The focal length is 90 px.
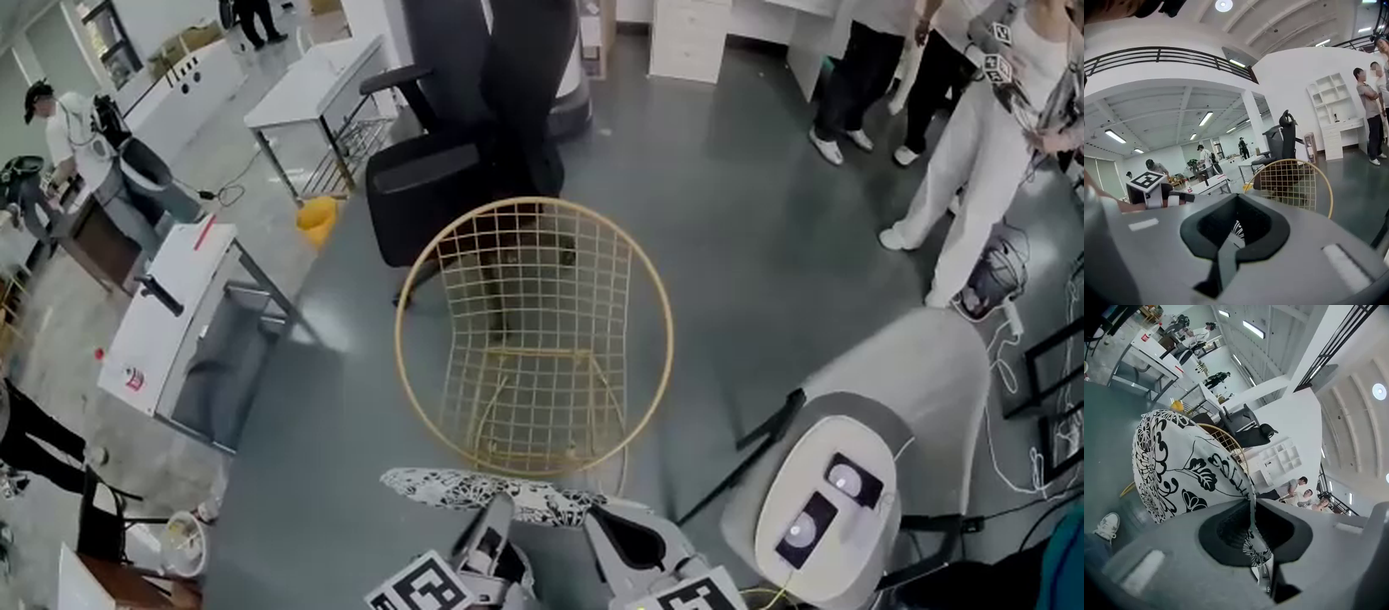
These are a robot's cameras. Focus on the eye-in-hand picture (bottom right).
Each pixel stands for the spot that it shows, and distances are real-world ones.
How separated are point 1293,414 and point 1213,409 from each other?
2448mm

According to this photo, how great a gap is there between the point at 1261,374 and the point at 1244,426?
3.50 m

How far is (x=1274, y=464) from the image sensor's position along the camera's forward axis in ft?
8.64

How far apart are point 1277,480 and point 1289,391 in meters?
2.91

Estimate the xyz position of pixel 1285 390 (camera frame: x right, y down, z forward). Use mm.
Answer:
(1351, -1955, 1973)

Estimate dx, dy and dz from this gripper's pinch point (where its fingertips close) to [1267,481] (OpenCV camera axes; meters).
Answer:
(0.832, 0.630, 2.244)

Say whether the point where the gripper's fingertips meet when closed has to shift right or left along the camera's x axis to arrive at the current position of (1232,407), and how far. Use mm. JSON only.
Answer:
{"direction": "left", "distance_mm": 138}

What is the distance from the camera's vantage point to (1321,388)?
8.193 ft

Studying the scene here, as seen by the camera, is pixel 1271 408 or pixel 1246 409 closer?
pixel 1246 409

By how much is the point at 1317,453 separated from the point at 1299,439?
89.4 cm

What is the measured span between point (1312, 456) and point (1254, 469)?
6.940ft

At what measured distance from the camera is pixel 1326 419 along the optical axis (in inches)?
150.44

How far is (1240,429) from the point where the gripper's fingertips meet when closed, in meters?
1.57

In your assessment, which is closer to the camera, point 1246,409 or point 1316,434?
point 1246,409

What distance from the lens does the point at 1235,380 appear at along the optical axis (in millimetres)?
4165

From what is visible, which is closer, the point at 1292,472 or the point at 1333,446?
the point at 1292,472

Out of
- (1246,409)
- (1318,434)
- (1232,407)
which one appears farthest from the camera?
(1318,434)

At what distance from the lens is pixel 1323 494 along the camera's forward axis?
13.211 ft

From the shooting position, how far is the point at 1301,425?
235.7 cm

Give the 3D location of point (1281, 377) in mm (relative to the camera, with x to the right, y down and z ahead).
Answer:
(1014, -1943, 1557)

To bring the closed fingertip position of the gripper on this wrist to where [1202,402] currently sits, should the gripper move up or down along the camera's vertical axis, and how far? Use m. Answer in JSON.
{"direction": "up", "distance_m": 0.985}

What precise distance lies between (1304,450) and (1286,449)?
68.3cm

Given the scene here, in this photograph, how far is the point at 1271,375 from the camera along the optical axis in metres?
2.40

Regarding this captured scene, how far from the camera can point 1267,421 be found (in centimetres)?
259.2

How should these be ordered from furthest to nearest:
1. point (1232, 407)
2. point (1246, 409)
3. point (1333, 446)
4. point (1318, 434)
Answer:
1. point (1333, 446)
2. point (1318, 434)
3. point (1232, 407)
4. point (1246, 409)

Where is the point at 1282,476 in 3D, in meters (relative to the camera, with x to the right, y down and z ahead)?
(1.479, 0.642, 2.634)

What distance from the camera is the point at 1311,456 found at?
2400 millimetres
